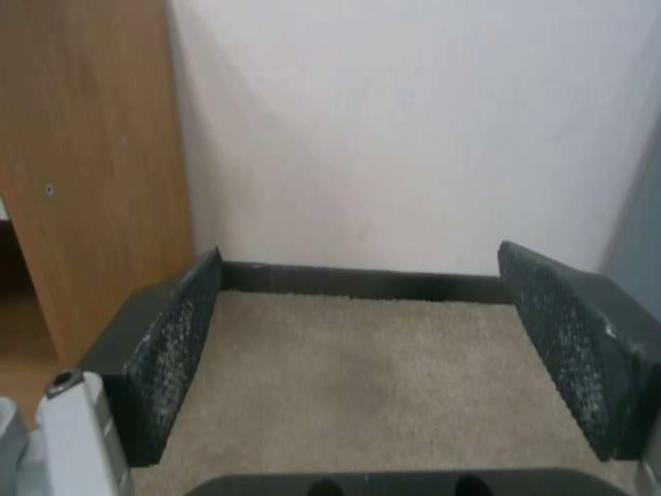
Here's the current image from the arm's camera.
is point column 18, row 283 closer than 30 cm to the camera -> No.
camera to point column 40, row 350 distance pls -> 48.6 cm.
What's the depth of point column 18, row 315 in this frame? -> 52.7 cm.
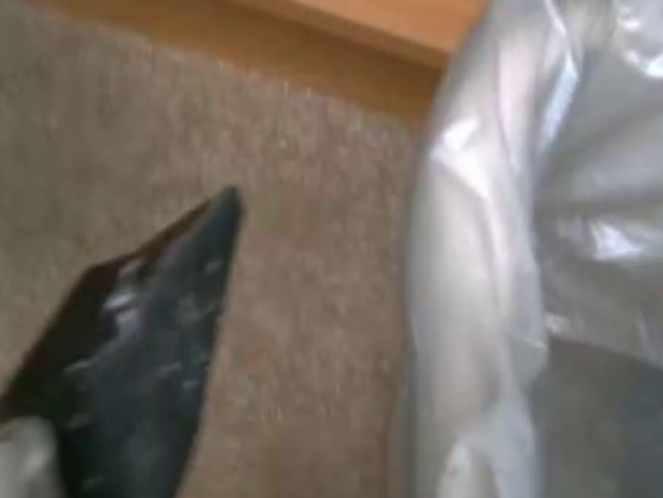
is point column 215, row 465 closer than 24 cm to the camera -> No.
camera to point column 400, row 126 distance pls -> 47.2 cm.
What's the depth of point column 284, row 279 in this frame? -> 42.0 cm.
